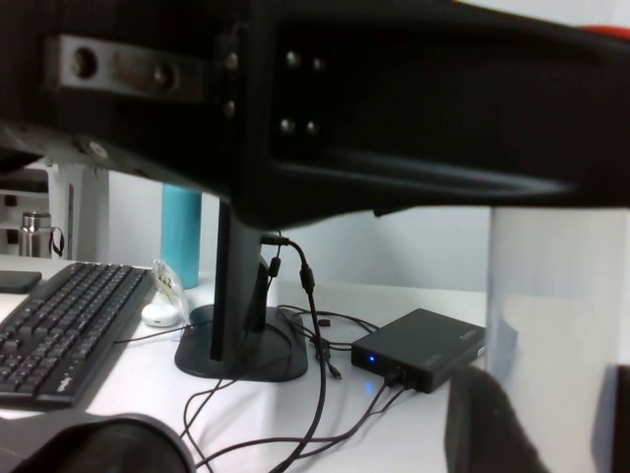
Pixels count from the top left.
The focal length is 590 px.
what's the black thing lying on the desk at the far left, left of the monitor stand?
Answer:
a computer keyboard
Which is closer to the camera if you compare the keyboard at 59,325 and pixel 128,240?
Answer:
the keyboard at 59,325
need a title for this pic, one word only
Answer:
Workstation
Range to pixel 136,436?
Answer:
267 mm
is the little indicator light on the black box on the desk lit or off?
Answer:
lit, glowing blue
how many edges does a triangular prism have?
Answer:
9 edges
